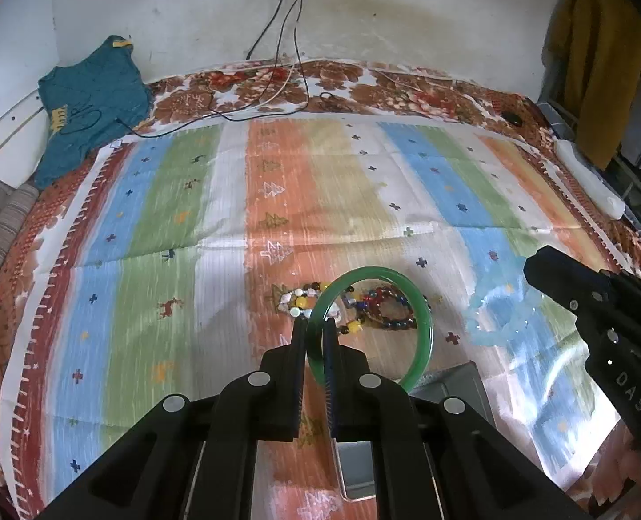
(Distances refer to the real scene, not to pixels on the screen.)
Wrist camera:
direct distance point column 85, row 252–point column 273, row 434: 17.6 inches
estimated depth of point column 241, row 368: 9.7 inches
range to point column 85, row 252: 12.5 inches
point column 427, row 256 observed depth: 14.2 inches
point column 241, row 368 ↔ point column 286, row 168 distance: 13.5 inches
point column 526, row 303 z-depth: 12.8 inches
